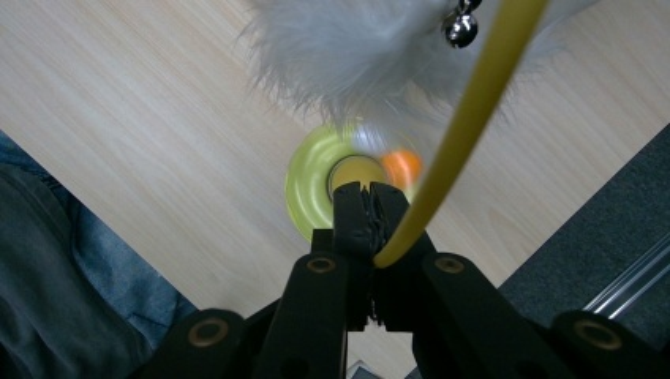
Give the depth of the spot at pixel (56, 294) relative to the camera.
12.5 inches
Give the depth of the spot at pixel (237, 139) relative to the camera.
12.0 inches
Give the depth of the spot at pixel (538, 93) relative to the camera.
11.8 inches
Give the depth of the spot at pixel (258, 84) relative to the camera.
11.8 inches
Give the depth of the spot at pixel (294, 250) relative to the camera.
12.3 inches
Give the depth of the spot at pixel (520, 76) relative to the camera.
11.7 inches
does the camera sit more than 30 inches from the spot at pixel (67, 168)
no
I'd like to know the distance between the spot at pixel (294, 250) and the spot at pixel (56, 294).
9.0 inches
